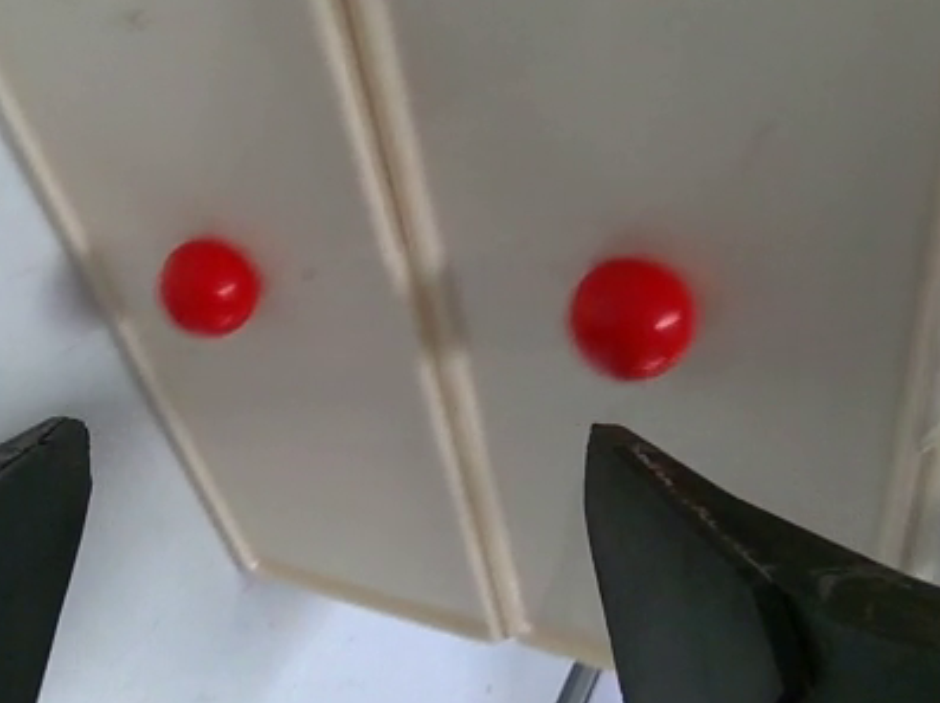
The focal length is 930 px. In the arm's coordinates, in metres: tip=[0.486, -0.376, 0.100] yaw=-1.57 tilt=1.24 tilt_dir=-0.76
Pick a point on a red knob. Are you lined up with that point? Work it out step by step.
Red knob: at (633, 315)
Spot straight below the gripper: (2, 400)
Gap right in the image ≈ 0.012 m
Gap up in the image ≈ 0.021 m
Image right, in the arm's axes = (cos(yaw), sin(yaw)) = (cos(-1.57), sin(-1.57)) = (0.001, -1.000)
Image up, in the arm's axes = (-sin(yaw), cos(yaw)) = (1.000, 0.001)
Move = gap right × image right + gap up × image up = 0.012 × (0.001, -1.000) + 0.021 × (1.000, 0.001) = (0.021, -0.012) m
New position = tip + move = (0.486, -0.376) + (0.021, -0.012) = (0.507, -0.388) m
Length of the move = √(0.021² + (-0.012)²) = 0.024 m
Lined up (within 0.02 m)? 0.024 ≥ 0.02, so no
